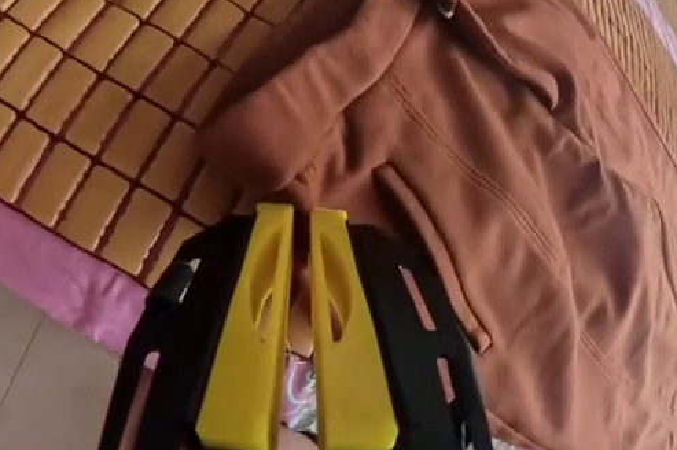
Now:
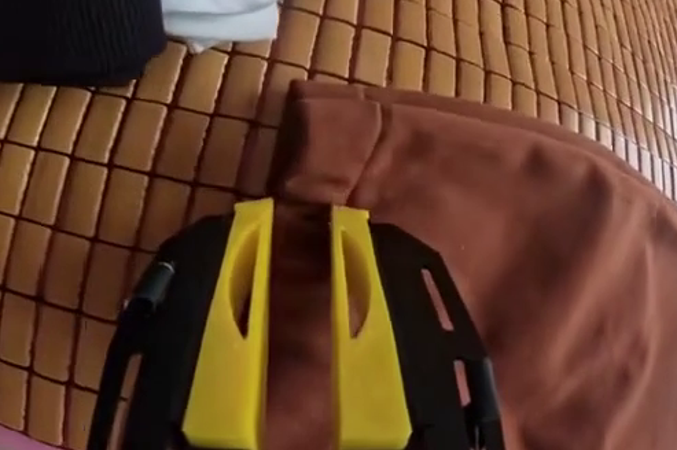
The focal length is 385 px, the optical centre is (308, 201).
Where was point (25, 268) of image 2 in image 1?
[66, 22]
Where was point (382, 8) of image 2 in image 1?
out of view
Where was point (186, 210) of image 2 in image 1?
[236, 29]
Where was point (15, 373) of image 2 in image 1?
[1, 113]
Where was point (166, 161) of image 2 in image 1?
out of view
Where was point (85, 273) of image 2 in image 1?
[124, 43]
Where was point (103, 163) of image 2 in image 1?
out of view
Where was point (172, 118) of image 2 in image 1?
out of view
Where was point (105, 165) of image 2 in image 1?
out of view
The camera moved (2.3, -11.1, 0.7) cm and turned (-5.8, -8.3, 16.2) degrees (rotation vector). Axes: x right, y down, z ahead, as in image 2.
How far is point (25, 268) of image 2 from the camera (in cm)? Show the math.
In image 1: (66, 22)
Lens distortion: too large to triangulate
Estimated depth ≈ 17.0 cm
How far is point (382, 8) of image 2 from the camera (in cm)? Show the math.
In image 1: out of view, so can't triangulate
Estimated depth ≈ 23.4 cm
